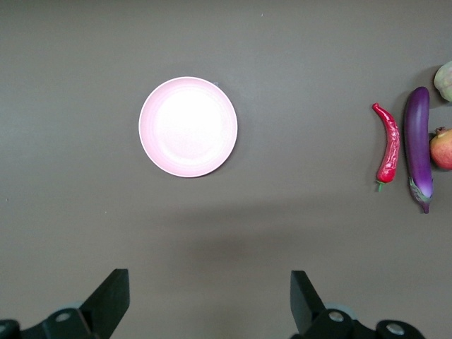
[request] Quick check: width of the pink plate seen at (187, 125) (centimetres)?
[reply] 19.6 cm
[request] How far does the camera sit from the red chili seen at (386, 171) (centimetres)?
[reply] 54.6 cm
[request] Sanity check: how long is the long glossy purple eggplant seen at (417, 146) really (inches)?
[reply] 9.1 in
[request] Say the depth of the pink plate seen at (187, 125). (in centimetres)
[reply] 56.1 cm
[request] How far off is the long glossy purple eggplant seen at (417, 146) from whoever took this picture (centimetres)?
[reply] 52.9 cm
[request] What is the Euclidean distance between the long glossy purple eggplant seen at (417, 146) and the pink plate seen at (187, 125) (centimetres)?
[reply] 45.5 cm
